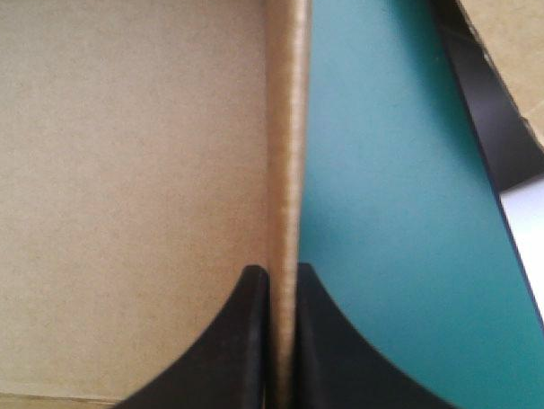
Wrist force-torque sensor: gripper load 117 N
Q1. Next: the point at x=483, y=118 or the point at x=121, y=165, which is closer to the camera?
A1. the point at x=121, y=165

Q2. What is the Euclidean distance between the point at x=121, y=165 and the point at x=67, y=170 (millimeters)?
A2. 22 mm

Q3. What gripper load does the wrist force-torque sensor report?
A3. The wrist force-torque sensor reports a gripper load of 117 N.

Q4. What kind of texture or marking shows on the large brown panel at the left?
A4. Faint, fine streaks

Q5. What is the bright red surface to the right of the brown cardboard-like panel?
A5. The surface to the right of the brown panel is teal, not red.

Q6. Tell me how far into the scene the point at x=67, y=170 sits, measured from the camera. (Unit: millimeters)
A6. 182 mm

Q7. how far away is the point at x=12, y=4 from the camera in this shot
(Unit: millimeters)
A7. 179 mm

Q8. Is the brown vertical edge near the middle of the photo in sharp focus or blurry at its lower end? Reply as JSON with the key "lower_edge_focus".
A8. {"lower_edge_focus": "blurry"}

